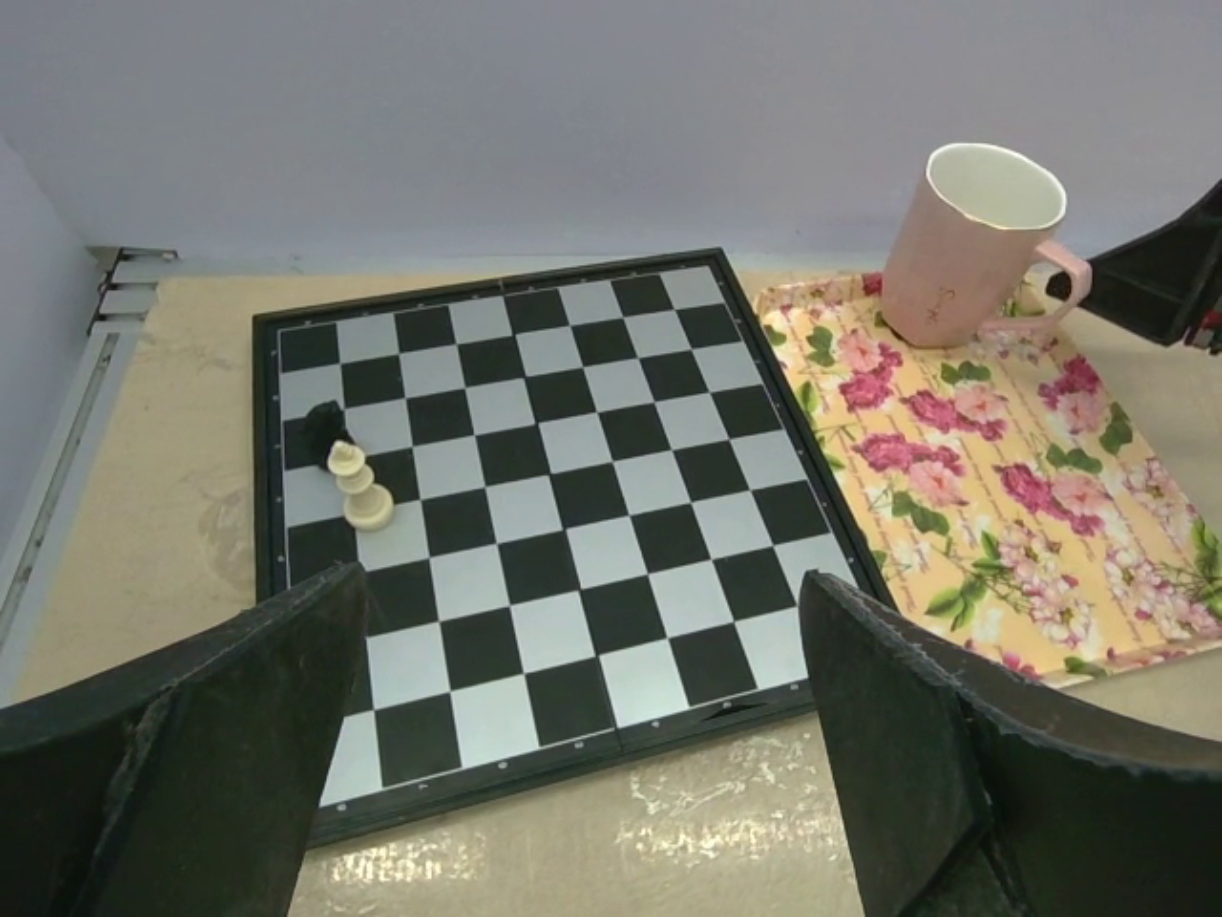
<question>To spot the pink cup near the end of an edge-to-edge sweep of the photo, should the sweep begin at the right or left edge?
a. right
b. left</question>
<answer>b.</answer>
<question>Which side of the pink cup do I nudge, right or left, so it ends up closer to the middle of the image?
a. right
b. left</question>
<answer>a.</answer>
